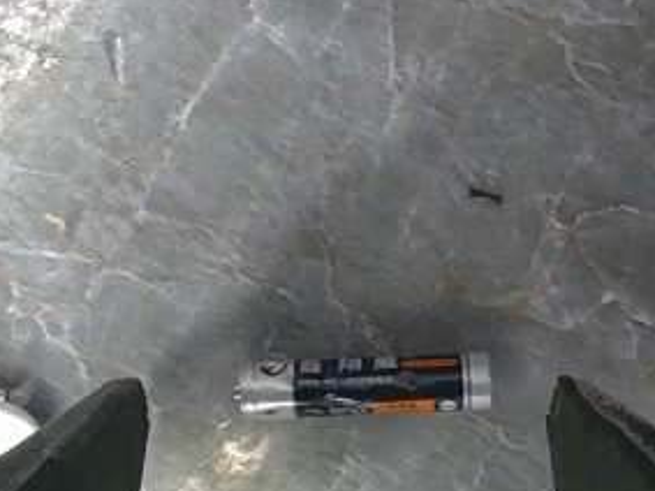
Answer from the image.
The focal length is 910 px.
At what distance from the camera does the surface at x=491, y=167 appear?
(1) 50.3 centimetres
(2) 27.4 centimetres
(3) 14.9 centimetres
(3) 14.9 centimetres
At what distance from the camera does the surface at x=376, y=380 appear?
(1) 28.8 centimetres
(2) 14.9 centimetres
(2) 14.9 centimetres
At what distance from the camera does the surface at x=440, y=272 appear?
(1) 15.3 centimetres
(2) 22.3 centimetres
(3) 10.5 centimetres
(1) 15.3 centimetres
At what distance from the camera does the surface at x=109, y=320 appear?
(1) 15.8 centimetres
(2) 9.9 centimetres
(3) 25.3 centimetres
(1) 15.8 centimetres
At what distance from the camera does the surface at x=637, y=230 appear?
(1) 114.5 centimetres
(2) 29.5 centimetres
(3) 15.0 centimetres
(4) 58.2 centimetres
(3) 15.0 centimetres
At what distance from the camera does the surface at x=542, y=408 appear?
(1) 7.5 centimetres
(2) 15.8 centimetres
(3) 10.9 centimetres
(2) 15.8 centimetres
